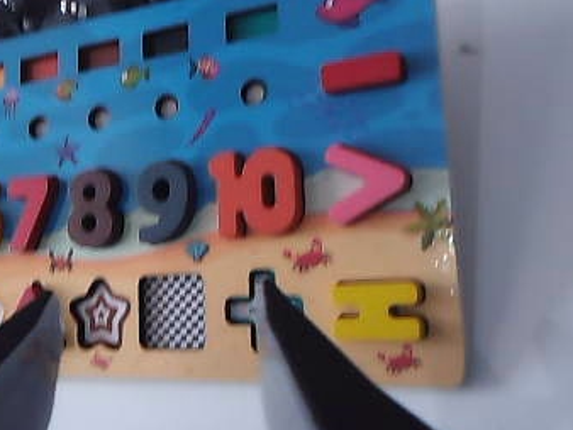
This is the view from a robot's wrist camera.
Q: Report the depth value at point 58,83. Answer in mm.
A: 371 mm
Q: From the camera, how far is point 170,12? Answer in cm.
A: 35 cm
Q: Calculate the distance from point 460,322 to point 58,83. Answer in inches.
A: 9 in
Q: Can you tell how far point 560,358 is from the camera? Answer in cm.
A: 29 cm
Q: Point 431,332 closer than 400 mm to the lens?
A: yes
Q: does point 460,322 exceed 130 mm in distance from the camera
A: yes
